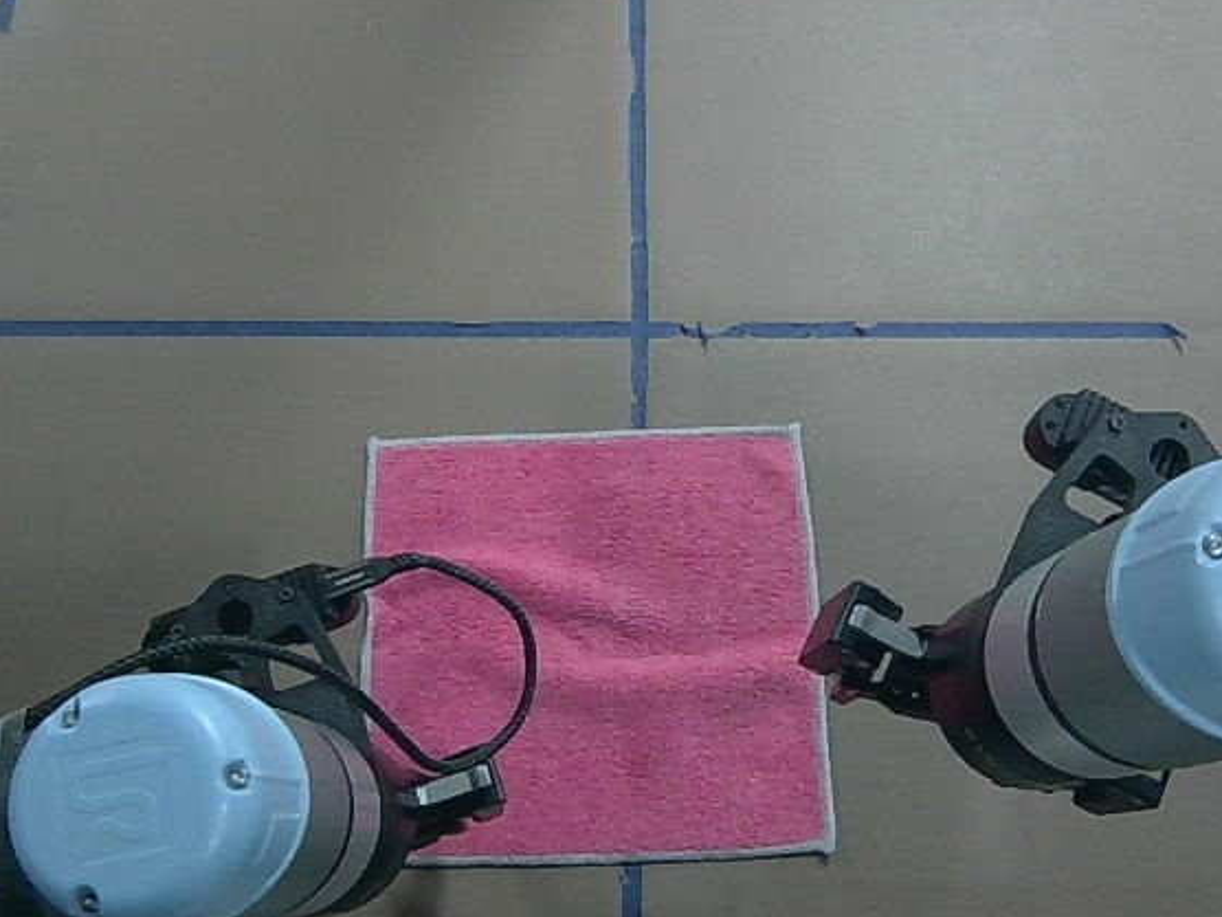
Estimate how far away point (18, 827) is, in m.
0.447
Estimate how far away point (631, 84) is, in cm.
95.7
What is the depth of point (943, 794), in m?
0.803
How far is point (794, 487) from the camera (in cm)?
85.9
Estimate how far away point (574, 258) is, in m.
0.912
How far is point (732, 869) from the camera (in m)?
0.790
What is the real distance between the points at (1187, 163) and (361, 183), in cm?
50.5
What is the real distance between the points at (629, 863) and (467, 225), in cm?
39.3
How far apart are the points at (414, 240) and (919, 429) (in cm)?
32.2
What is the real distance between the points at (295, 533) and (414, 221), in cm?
20.8
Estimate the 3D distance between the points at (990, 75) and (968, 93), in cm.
2.0
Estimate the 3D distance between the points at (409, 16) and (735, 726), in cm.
50.0
